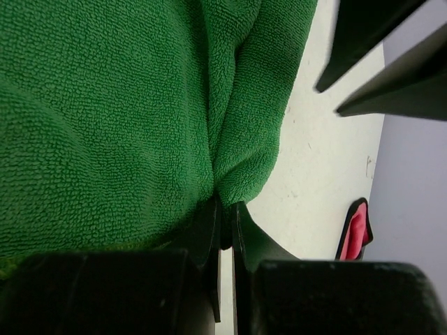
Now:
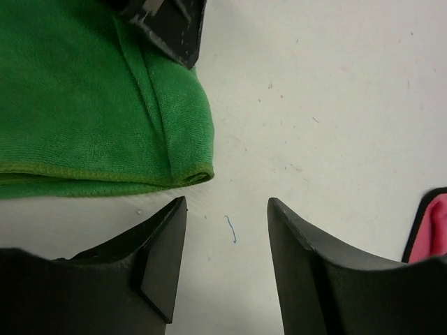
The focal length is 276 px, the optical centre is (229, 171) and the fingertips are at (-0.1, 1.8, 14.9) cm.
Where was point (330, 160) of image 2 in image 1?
[312, 184]
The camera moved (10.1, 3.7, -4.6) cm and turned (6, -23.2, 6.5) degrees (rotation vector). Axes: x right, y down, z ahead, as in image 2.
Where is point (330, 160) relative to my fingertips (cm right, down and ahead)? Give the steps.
Match in image 1: (312, 184)
Lens distortion: small
With the camera's turn undone = (312, 184) rotated by (-6, 23.2, -6.5) degrees = (465, 201)
Parallax in x = 465 - 330 = 135 px
Pixels from centre = 465 - 229 = 236 px
Depth = (focal length · move right - pixels from centre · move ahead) / parallax = (276 · 10.1 - 236 · (-4.6)) / 135 = (2787.6 - (-1085.6)) / 135 = 3873.2 / 135 = 28.7 cm
Right of the camera = (x - centre x) · depth / focal length = (330 - 229) · 28.7 / 276 = 10.5 cm
Down from the camera = (y - centre y) · depth / focal length = (160 - 171) · 28.7 / 276 = -1.1 cm
Offset = (right, down, depth) - fingertips = (10.5, -1.1, 28.7) - (-0.1, 1.8, 14.9) = (10.6, -2.9, 13.8) cm
Between the fingers? no
